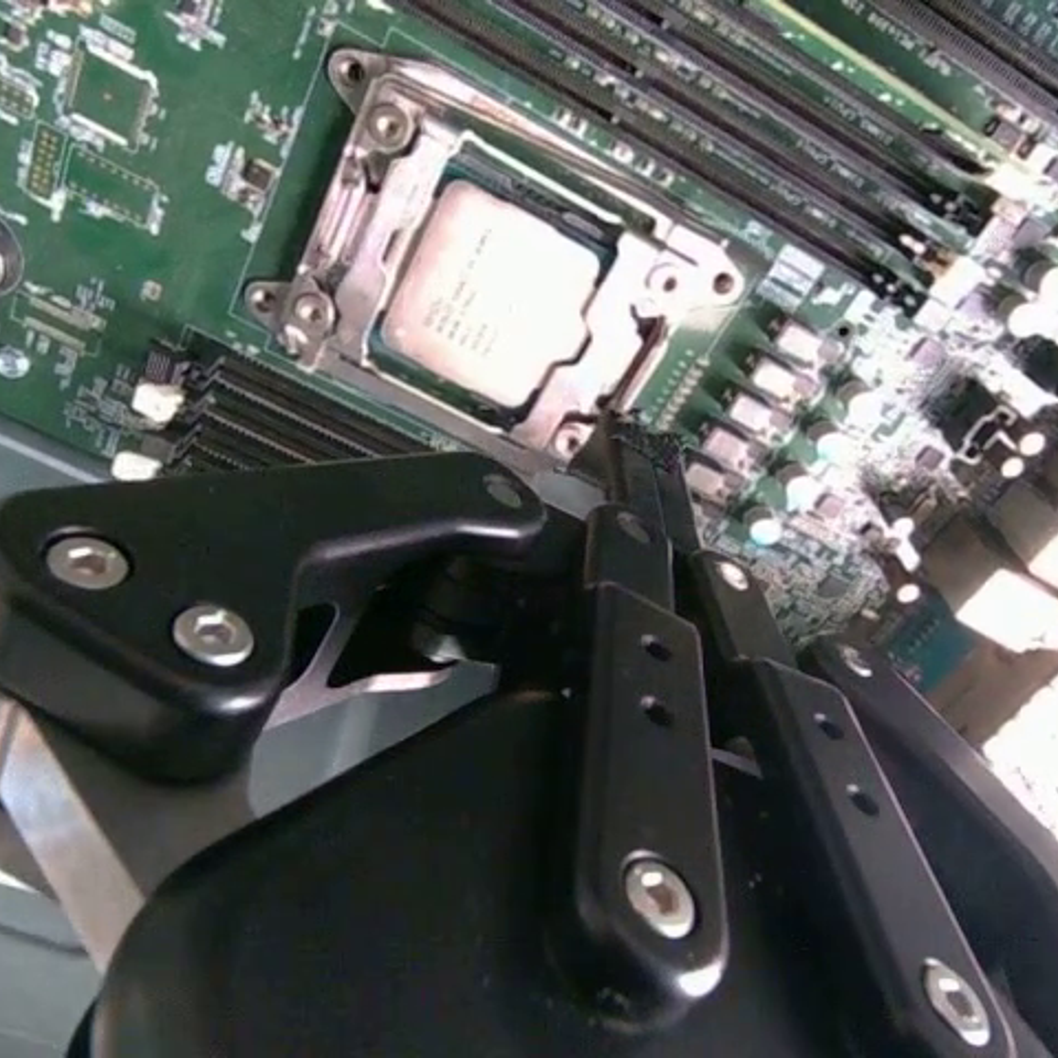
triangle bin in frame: Nope.
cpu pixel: (486, 298)
